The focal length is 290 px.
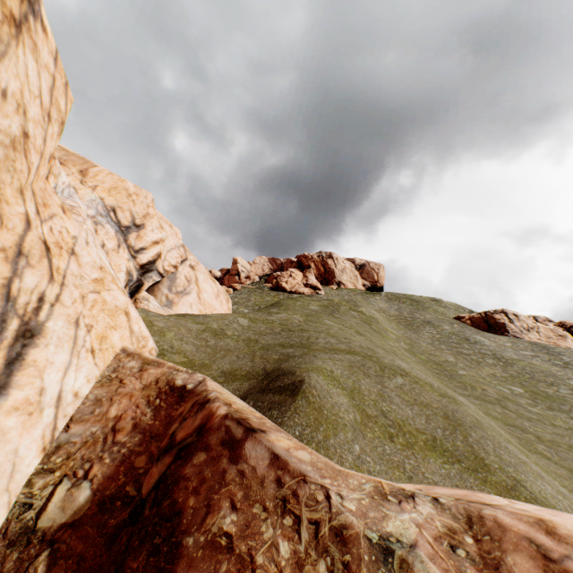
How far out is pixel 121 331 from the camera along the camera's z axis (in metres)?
9.30

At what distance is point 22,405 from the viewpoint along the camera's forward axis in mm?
5309

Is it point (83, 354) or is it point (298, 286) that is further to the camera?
point (298, 286)

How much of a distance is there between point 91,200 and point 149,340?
7.39 meters

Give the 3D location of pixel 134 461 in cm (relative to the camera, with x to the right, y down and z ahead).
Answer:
(-292, 337, 552)

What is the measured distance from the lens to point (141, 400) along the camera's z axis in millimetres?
7125

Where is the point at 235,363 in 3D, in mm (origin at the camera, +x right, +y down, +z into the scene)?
(-2082, 3187, 11789)

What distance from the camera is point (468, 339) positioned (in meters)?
35.5

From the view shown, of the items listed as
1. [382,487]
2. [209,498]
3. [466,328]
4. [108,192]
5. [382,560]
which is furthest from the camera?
[466,328]

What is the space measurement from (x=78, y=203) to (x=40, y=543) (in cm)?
989

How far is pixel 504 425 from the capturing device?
1341 cm

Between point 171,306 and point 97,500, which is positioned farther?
point 171,306

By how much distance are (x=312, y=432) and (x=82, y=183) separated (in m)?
15.6

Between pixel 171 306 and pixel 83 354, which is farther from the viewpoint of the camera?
pixel 171 306

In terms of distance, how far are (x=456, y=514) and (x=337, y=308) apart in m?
26.7

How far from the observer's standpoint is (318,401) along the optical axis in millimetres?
7625

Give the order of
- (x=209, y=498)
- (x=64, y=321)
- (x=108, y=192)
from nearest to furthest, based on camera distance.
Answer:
(x=209, y=498), (x=64, y=321), (x=108, y=192)

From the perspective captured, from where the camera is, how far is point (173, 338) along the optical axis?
1319cm

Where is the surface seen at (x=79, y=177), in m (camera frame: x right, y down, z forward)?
(-10.29, -5.40, 14.23)

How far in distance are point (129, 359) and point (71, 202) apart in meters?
5.98

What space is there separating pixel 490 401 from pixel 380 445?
1441 centimetres

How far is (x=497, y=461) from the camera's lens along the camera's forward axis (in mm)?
7156

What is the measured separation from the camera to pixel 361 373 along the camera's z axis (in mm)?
10148
